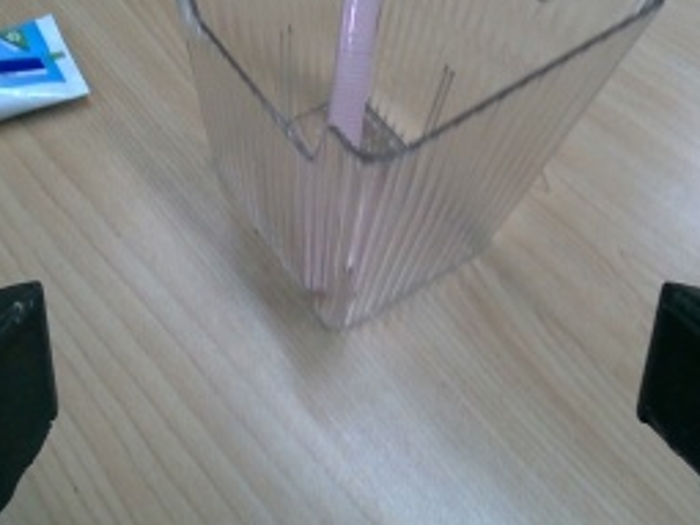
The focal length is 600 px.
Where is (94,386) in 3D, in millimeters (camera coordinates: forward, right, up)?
(203, -90, -44)

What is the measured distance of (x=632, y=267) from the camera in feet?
0.821

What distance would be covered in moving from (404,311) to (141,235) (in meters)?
0.109

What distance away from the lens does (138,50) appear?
0.287 meters

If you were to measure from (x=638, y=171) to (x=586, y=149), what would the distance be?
0.024m

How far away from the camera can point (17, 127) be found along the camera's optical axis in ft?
0.841

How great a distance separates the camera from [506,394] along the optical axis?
218mm

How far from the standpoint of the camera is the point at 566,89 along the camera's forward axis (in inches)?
6.13

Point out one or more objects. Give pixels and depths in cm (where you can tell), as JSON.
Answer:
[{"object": "toothbrush", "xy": [352, 48], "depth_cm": 18.7}, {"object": "cup", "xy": [396, 144]}]

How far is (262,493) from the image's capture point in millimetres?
192

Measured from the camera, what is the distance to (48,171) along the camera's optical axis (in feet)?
0.808

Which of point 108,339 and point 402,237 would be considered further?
point 108,339

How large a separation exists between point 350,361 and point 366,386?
11 mm

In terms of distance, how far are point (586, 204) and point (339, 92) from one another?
129mm

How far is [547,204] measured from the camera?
0.262 meters

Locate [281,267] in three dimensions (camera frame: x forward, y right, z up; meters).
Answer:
(0.234, -0.028, -0.002)

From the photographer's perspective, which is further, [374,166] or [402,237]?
[402,237]

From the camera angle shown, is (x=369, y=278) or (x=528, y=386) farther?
(x=528, y=386)
